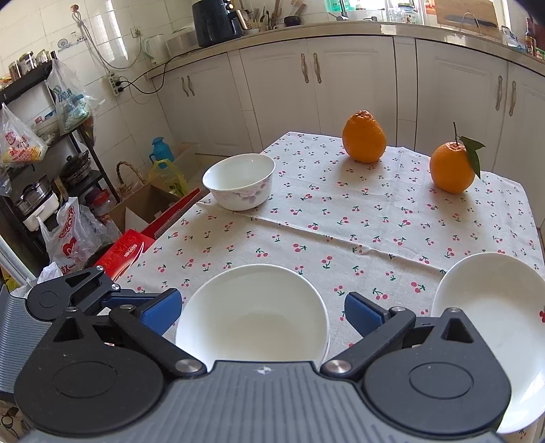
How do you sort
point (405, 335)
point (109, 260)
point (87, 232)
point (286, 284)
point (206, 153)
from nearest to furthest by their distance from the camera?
point (405, 335) → point (286, 284) → point (109, 260) → point (87, 232) → point (206, 153)

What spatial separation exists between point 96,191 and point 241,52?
1124mm

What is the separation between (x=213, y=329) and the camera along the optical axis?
0.563 ft

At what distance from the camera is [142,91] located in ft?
4.744

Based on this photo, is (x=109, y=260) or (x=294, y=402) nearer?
(x=294, y=402)

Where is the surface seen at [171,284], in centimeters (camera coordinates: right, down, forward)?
(-11.9, 6.4, 30.8)

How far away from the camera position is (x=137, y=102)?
145.2cm

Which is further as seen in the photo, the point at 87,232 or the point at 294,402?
the point at 87,232

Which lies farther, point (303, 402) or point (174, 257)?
point (174, 257)

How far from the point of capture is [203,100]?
54.99 inches

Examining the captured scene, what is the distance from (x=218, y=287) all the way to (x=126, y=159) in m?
1.748

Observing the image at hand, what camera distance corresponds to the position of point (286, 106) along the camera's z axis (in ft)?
3.726

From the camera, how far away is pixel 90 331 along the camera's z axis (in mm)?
64

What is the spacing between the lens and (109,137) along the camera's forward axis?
4.574 ft

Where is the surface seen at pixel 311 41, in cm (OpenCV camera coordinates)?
(19.8, -80.4, 82.4)

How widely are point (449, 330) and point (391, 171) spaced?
38.3cm

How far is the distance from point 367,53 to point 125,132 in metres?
1.546

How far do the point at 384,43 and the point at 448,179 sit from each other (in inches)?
29.53

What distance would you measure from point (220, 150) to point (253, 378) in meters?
1.717

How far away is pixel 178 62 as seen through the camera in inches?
48.65

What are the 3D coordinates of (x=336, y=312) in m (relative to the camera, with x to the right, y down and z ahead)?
(0.072, 0.077, 0.238)

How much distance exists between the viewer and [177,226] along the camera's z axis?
0.395m

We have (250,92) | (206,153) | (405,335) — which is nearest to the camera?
(405,335)
